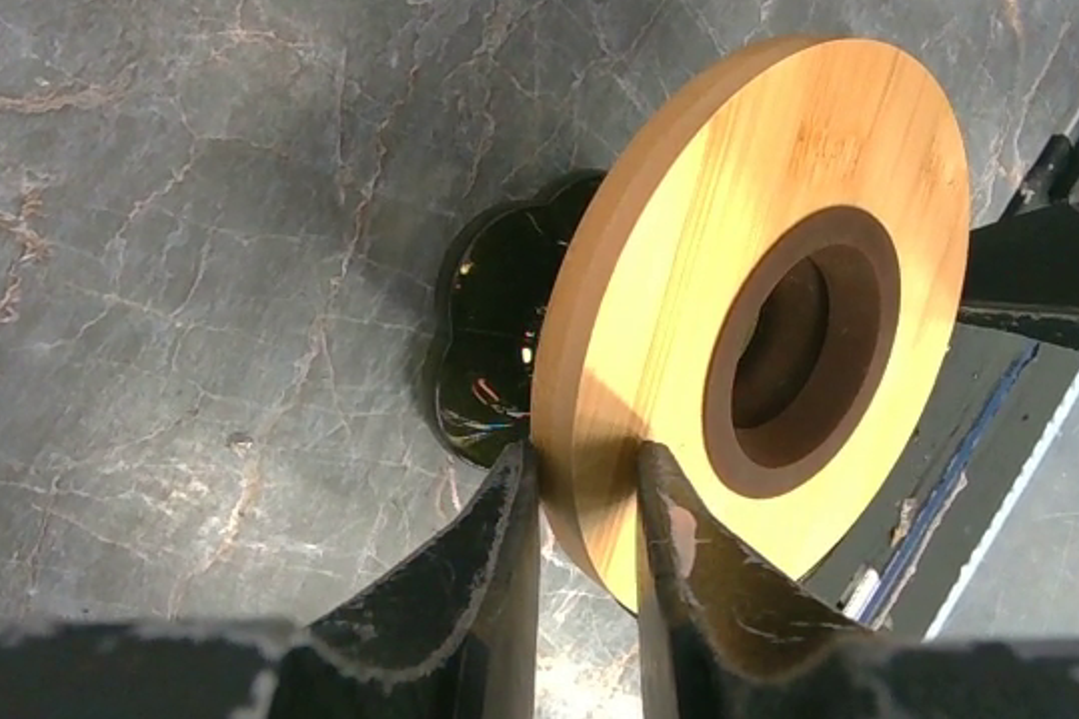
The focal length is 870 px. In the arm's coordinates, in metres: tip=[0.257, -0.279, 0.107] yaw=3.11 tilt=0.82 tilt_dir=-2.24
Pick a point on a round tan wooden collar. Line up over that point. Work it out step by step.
Round tan wooden collar: at (745, 325)
Going straight down, the gripper lands at: (586, 461)
Gap right in the picture ≈ 0.030 m
Gap up in the picture ≈ 0.021 m
Picture right, in the arm's axes = (cos(yaw), sin(yaw)) = (cos(3.11), sin(3.11)) = (-1.000, 0.032)
Picture up, in the arm's axes = (-sin(yaw), cos(yaw)) = (-0.032, -1.000)
Move = gap right × picture right + gap up × picture up = 0.030 × (-1.000, 0.032) + 0.021 × (-0.032, -1.000) = (-0.031, -0.020) m
New position = tip + move = (0.257, -0.279) + (-0.031, -0.020) = (0.226, -0.299) m
Distance to move = √((-0.031)² + (-0.020)²) = 0.037 m
Lined up already (within 0.02 m)? 0.037 ≥ 0.02, so no
